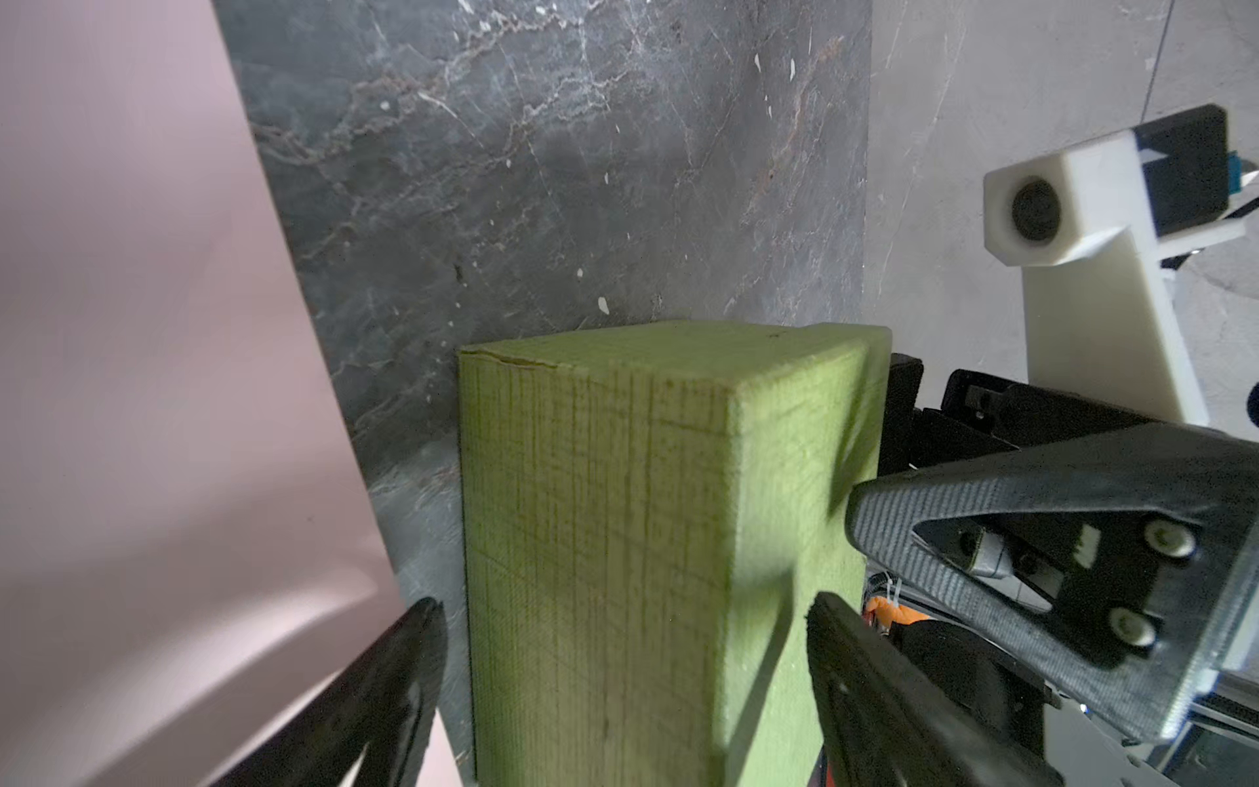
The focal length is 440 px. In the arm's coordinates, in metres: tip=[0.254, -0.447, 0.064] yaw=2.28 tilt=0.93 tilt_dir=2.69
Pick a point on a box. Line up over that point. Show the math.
Box: at (614, 545)
Spot straight below the gripper: (488, 550)
Gap right in the image ≈ -0.008 m (as if seen from straight overhead; perspective puts the point's pixel right of the landing spot)
Gap up in the image ≈ 0.021 m
Image right, in the arm's axes = (cos(yaw), sin(yaw)) = (cos(2.28), sin(2.28)) = (-0.651, 0.759)
Image up, in the arm's axes = (-sin(yaw), cos(yaw)) = (-0.759, -0.651)
Move = gap right · image right + gap up · image up = -0.008 · (-0.651, 0.759) + 0.021 · (-0.759, -0.651) = (-0.011, -0.020) m
Goal = tip + move = (0.254, -0.447) + (-0.011, -0.020) = (0.243, -0.467) m
Length of the move = √((-0.011)² + (-0.020)²) = 0.023 m
Lined up before moving (within 0.02 m)? 0.023 ≥ 0.02, so no
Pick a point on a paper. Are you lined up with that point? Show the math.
Paper: at (136, 408)
Spot straight below the gripper: (488, 550)
Gap right in the image ≈ -0.063 m
Gap up in the image ≈ 0.048 m
Image right, in the arm's axes = (cos(yaw), sin(yaw)) = (cos(2.28), sin(2.28)) = (-0.651, 0.759)
Image up, in the arm's axes = (-sin(yaw), cos(yaw)) = (-0.759, -0.651)
Move = gap right · image right + gap up · image up = -0.063 · (-0.651, 0.759) + 0.048 · (-0.759, -0.651) = (0.005, -0.079) m
Goal = tip + move = (0.254, -0.447) + (0.005, -0.079) = (0.259, -0.526) m
Length of the move = √(0.005² + (-0.079)²) = 0.079 m
Lined up (within 0.02 m)? 0.079 ≥ 0.02, so no
